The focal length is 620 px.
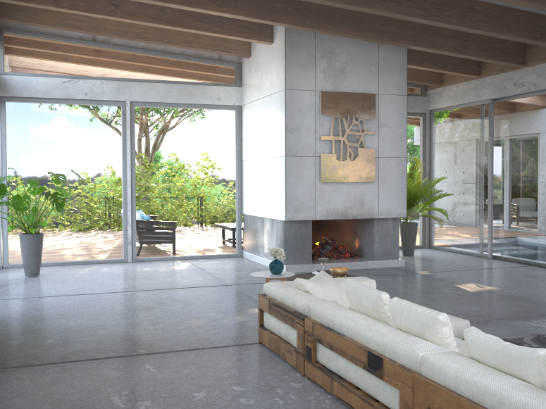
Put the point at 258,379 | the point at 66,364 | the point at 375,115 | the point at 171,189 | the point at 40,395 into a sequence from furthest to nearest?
the point at 171,189, the point at 375,115, the point at 66,364, the point at 258,379, the point at 40,395

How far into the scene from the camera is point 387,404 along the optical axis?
3342 millimetres

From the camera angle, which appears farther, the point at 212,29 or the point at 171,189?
the point at 171,189

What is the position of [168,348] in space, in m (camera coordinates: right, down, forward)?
(-0.85, 1.17, 5.07)

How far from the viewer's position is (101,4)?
8.57m

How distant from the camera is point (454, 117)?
457 inches

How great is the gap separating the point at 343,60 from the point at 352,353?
6.48 m

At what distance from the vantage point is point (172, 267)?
9.84 metres

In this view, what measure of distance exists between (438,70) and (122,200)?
571cm

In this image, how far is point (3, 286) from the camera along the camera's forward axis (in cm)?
812

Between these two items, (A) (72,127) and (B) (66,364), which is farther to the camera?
(A) (72,127)

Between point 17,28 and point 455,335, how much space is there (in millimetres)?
8255

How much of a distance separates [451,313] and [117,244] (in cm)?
600

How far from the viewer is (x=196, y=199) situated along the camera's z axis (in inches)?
427

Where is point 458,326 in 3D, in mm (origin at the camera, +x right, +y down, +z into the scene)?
(1419, 930, 4769)

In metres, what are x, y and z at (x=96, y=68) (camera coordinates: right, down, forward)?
(-2.88, -2.22, 10.18)

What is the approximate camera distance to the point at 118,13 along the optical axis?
341 inches

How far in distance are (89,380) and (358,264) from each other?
5.88 m

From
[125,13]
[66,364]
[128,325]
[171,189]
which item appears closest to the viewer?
[66,364]

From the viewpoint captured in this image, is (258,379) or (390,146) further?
(390,146)

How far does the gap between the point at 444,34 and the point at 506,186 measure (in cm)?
288

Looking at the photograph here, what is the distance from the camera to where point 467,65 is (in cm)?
1067

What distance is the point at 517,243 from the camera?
10.2m
